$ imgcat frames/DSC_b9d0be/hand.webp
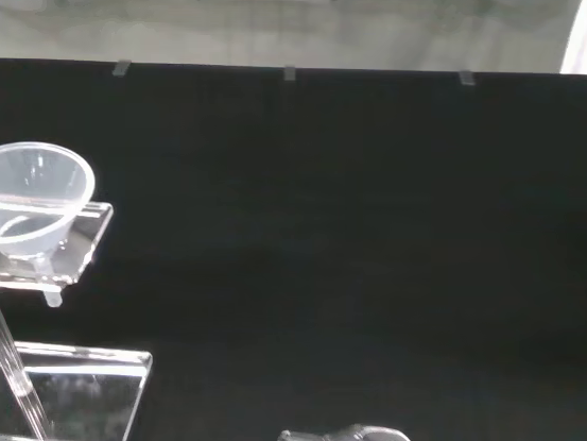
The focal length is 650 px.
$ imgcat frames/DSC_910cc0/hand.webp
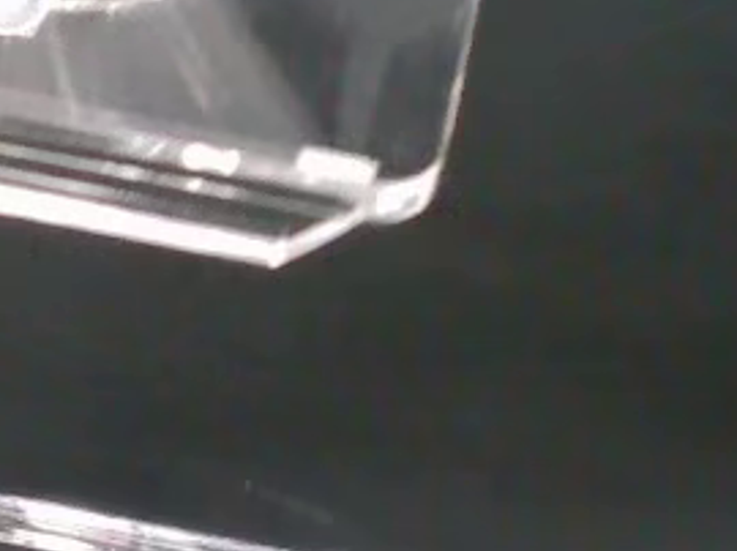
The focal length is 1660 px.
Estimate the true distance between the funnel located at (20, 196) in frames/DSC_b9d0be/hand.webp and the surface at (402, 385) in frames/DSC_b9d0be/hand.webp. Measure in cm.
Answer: 34.5
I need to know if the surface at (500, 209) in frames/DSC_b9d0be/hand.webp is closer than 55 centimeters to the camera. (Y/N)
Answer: N
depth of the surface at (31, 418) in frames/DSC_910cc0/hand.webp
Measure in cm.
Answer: 34.6
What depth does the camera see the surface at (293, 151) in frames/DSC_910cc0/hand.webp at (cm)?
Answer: 13.5
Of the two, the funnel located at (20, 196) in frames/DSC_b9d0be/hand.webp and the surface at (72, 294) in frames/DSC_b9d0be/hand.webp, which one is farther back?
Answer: surface at (72, 294) in frames/DSC_b9d0be/hand.webp
